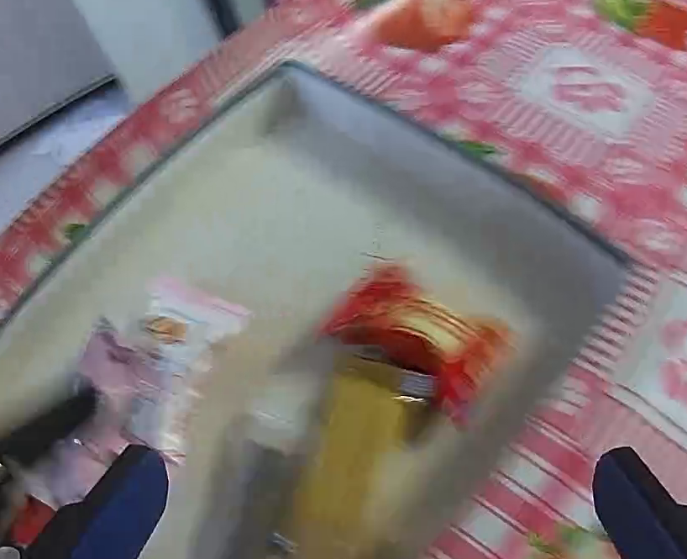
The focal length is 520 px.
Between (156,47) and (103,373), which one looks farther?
(156,47)

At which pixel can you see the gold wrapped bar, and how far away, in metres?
(349, 483), 0.171 metres

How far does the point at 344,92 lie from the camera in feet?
0.798

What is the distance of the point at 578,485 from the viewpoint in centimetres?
16.9

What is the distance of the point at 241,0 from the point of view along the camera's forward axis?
1.025 meters

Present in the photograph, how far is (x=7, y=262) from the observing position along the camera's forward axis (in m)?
0.228

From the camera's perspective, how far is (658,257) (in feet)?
0.674

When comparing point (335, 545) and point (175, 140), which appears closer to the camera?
point (335, 545)

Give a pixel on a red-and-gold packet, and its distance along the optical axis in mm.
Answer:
[425,332], 176 mm

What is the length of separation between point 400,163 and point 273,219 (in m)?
0.067

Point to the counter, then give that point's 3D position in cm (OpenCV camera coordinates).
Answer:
[626, 80], at (16.8, -12.2, 26.2)

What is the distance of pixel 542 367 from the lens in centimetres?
19.0

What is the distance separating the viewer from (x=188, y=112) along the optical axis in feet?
0.867

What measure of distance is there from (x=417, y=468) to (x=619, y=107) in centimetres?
22.4

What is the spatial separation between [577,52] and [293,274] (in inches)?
8.85

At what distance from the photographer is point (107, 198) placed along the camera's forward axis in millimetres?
255

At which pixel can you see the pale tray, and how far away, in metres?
[458,181], 0.221 metres

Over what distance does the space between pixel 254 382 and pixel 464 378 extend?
0.086 m

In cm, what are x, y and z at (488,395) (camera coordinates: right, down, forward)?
(5.5, 4.4, 18.9)

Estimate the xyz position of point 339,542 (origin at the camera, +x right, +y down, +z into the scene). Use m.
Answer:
(-0.002, 0.091, 0.163)

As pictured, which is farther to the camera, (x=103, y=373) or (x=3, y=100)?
(x=3, y=100)
